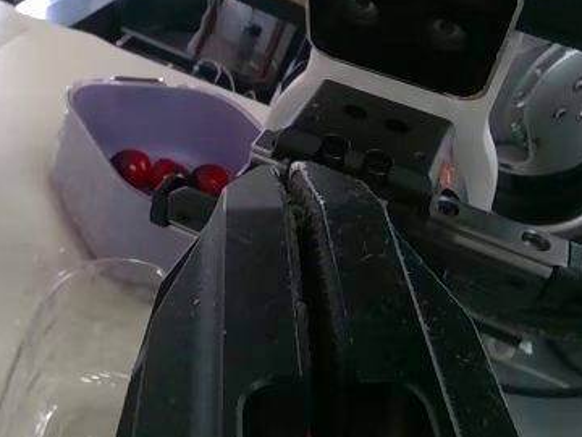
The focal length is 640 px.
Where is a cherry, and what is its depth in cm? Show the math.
Pixel: (131, 162)
Edge pixels: (119, 150), (149, 180)
Size in the image = sqrt((149 - 119)^2 + (180 - 150)^2) = 42 px
True size ≈ 3.1 cm
Distance = focal length * true size / size in the image = 640 * 3.1 / 42 = 47.2 cm
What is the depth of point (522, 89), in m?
0.233
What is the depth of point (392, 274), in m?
0.066
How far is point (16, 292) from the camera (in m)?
0.355
